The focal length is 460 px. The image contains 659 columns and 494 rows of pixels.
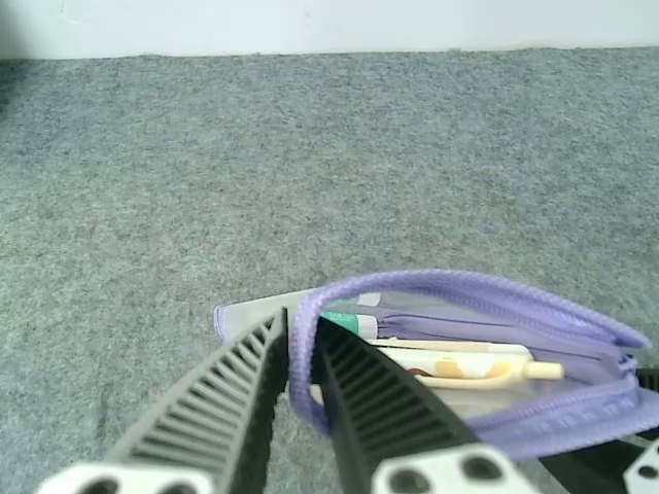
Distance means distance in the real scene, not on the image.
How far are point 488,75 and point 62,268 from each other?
436 millimetres

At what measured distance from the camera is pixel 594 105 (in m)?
0.474

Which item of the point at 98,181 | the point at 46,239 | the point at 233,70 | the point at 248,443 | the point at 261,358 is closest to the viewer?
the point at 248,443

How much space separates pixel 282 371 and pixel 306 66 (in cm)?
42.2

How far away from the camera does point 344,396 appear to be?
96 mm

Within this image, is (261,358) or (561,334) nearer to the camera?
(261,358)

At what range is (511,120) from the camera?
453 mm

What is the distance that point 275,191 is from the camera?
15.25 inches

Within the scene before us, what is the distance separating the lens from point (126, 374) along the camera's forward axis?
0.299m

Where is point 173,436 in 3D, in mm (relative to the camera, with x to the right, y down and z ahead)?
(-27, 34, 82)

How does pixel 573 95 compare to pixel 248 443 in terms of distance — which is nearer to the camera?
pixel 248 443

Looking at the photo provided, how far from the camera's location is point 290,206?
38.1cm

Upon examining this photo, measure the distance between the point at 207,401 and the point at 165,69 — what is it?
440mm

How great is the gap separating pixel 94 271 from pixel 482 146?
1.129ft

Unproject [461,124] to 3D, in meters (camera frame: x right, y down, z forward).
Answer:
(0.129, -0.118, 0.447)

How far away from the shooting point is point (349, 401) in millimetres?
94

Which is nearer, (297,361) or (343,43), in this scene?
(297,361)

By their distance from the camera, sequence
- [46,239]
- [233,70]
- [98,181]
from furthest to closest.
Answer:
[233,70], [98,181], [46,239]

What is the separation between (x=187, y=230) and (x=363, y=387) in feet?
0.954

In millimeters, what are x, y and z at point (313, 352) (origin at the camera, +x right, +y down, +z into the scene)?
(-3, 27, 117)

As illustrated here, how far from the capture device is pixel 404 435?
0.085 metres

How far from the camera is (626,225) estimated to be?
1.291ft

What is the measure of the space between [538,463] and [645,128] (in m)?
0.358
